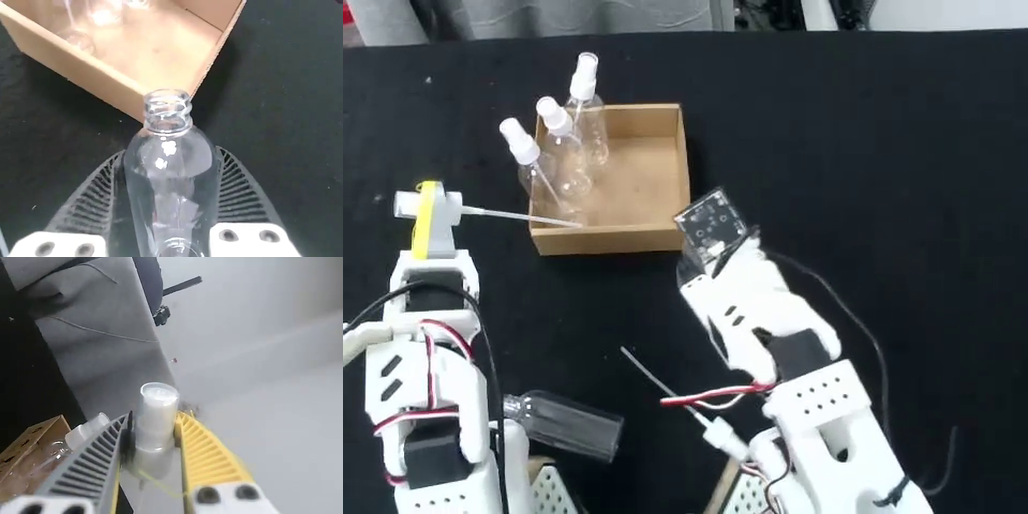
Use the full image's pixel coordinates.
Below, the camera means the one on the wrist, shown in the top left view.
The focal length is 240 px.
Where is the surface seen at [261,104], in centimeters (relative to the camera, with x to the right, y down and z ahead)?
(9.5, -2.2, 24.8)

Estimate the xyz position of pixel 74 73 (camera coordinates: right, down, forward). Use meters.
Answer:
(-0.077, -0.043, 0.200)

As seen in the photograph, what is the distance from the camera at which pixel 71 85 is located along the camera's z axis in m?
0.222

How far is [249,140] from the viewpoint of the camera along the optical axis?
231 mm

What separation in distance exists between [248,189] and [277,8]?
0.286 meters

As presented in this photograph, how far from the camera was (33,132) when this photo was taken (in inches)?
7.94

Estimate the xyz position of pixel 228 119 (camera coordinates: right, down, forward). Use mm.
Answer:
(57, -6, 236)

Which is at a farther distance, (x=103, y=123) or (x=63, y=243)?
(x=103, y=123)

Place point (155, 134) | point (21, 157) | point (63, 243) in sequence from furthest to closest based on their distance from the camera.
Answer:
point (21, 157) → point (155, 134) → point (63, 243)

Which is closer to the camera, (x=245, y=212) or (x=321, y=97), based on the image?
(x=245, y=212)

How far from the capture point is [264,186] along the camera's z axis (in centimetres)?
21.8

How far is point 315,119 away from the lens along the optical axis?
25.2 centimetres

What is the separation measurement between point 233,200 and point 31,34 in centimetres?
18.0

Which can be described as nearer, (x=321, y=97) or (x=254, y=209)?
(x=254, y=209)

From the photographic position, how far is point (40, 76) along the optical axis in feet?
0.721

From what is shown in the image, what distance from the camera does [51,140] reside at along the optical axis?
0.201m

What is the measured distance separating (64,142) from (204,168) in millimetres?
139

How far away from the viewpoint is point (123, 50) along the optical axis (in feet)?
0.799

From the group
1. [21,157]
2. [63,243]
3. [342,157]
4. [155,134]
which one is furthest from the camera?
[342,157]

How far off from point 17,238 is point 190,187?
14.6 centimetres

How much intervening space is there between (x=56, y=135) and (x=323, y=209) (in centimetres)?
24.3

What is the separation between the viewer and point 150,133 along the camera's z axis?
4.20 inches

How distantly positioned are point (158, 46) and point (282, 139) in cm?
15.5
